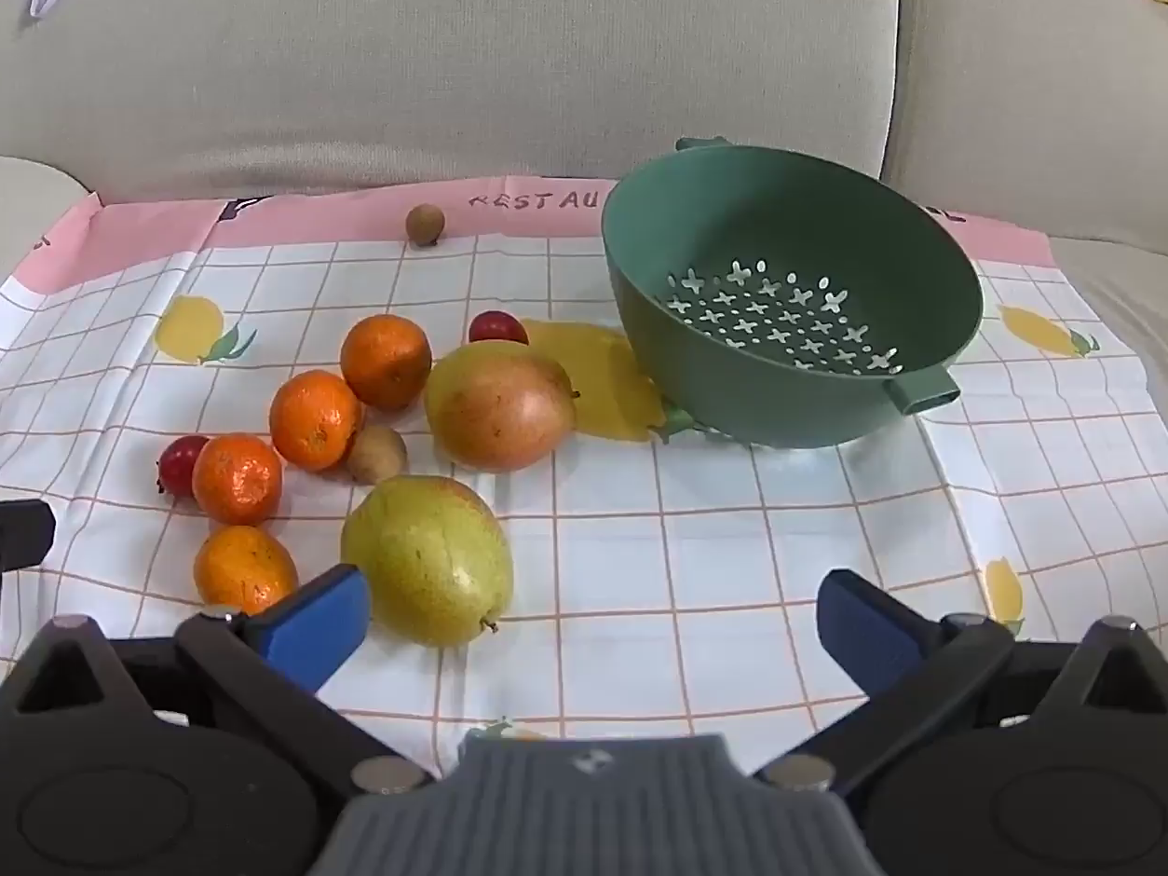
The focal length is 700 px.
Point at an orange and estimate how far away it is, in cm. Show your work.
Pixel: (385, 354)
Endpoints: (368, 403), (402, 317)
Apparent size = sqrt((402 - 368)^2 + (403 - 317)^2) = 92 px
Actual size: about 4.5 cm
Depth = focal length * actual size / apparent size = 700 * 4.5 / 92 = 34.2 cm
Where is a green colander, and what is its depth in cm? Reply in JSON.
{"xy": [794, 307], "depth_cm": 41.8}
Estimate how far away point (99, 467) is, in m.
0.31
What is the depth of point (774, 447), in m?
0.33
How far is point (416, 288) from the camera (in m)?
0.42
